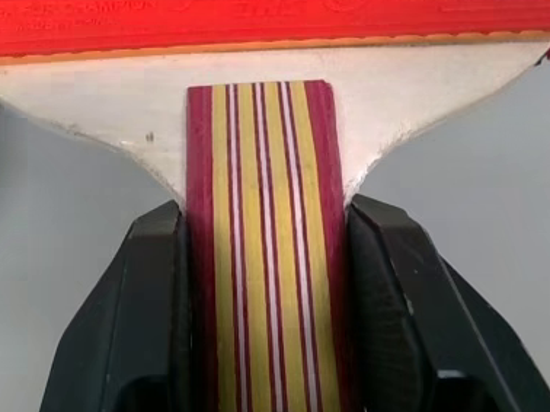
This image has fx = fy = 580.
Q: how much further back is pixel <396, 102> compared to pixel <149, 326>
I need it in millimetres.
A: 39
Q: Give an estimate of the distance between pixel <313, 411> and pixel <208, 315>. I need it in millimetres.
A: 18
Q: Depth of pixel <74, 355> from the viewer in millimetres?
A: 62
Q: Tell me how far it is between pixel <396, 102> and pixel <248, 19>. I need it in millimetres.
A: 30
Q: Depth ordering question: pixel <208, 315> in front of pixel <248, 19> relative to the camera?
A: yes
